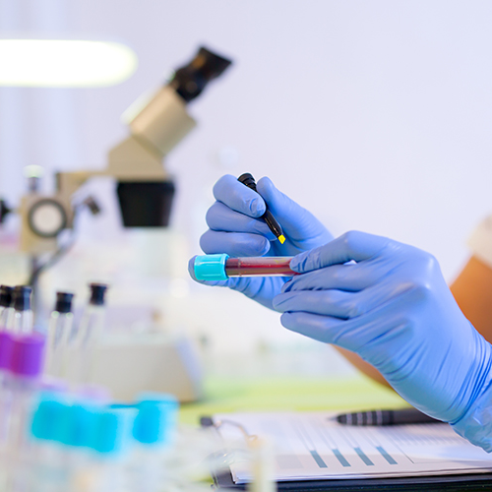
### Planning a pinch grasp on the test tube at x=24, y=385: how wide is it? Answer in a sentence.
A gripper closing on the test tube at x=24, y=385 needs an opening of about 1.3 centimeters.

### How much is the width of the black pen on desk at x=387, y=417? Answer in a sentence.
The black pen on desk at x=387, y=417 measures 1.1 centimeters across.

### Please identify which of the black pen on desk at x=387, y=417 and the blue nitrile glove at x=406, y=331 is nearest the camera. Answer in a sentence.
For the black pen on desk at x=387, y=417 versus the blue nitrile glove at x=406, y=331, closer to the camera is the blue nitrile glove.

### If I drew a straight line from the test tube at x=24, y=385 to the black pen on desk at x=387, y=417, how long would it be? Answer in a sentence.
The direct distance between the test tube at x=24, y=385 and the black pen on desk at x=387, y=417 works out to 30.2 centimeters.

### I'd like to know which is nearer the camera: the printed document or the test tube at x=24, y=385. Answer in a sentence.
Measured from the camera, the closer of the printed document and the test tube at x=24, y=385 is the test tube.

